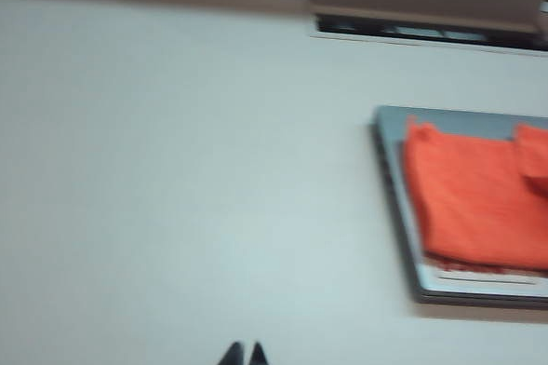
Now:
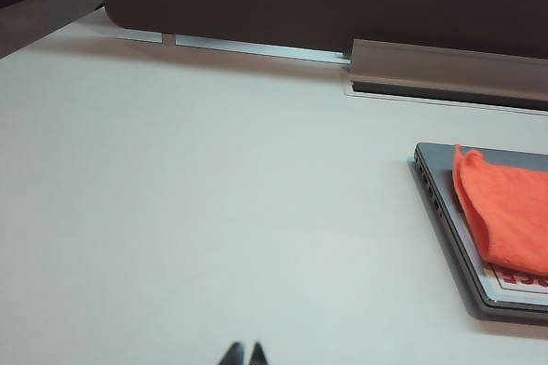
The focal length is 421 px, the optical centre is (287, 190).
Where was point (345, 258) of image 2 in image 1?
[300, 246]
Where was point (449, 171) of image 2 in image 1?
[403, 144]
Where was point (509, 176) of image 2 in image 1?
[460, 149]
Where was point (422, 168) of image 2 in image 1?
[380, 136]
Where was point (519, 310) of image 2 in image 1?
[451, 297]
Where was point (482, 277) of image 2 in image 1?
[422, 266]
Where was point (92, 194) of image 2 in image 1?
[48, 187]
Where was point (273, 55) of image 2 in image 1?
out of view
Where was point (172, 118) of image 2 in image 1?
[124, 81]
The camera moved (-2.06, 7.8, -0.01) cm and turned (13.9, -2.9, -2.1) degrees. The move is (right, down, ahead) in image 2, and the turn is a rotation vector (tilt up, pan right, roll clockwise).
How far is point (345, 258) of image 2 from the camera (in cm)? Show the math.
Match in image 1: (300, 246)
Lens distortion: small
Corrected for the turn = (300, 246) rotated by (-13.9, 2.9, 2.1) degrees = (319, 357)
Shift in y = 357 - 258 = 99 px
Pixels from centre = 357 - 190 = 167 px
Depth = (focal length · move down - pixels from centre · move ahead) / shift = (421 · 7.8 - 167 · (-0.01)) / 99 = (3283.8 - (-1.67)) / 99 = 3285.47 / 99 = 33.2 cm
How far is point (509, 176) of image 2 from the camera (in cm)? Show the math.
Match in image 1: (460, 149)
Lens distortion: small
Corrected for the turn = (460, 149) rotated by (-13.9, 2.9, 2.1) degrees = (487, 259)
Shift in y = 259 - 176 = 83 px
Pixels from centre = 259 - 190 = 69 px
Depth = (focal length · move down - pixels from centre · move ahead) / shift = (421 · 7.8 - 69 · (-0.01)) / 83 = (3283.8 - (-0.69)) / 83 = 3284.49 / 83 = 39.6 cm
